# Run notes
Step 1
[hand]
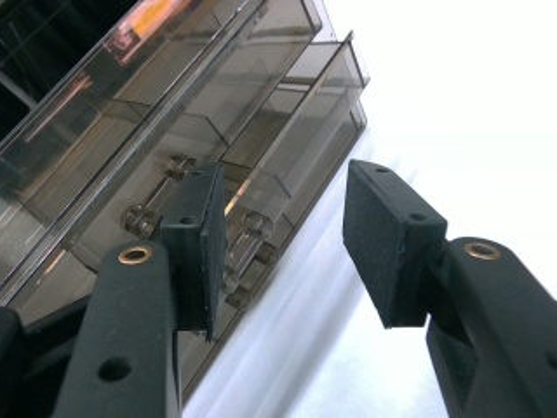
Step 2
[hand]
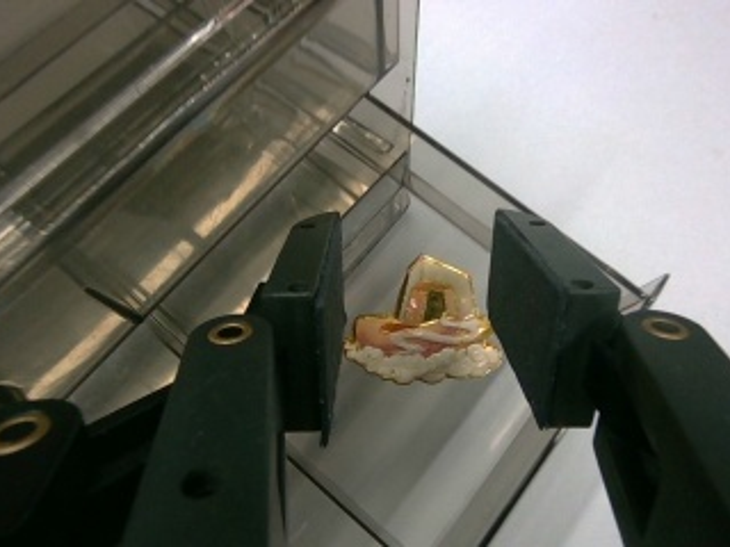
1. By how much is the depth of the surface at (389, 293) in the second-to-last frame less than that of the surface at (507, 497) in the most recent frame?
5.8cm.
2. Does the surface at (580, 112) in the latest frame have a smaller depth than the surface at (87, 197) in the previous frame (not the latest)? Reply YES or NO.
NO.
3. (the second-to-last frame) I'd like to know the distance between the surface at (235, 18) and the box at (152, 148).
Approximately 6.3cm.
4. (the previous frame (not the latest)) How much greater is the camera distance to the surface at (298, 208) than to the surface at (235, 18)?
Approximately 6.0cm.
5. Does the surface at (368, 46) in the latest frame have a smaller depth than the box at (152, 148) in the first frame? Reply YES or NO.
YES.
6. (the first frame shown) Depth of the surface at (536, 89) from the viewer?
Approximately 20.1cm.
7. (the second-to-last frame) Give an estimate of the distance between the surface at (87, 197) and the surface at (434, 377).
Approximately 14.3cm.
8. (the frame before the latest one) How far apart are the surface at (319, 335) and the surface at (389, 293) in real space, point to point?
Approximately 9.8cm.
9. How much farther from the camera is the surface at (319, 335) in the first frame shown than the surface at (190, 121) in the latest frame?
10.3cm.
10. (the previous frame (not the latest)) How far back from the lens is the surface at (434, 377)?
Approximately 14.6cm.
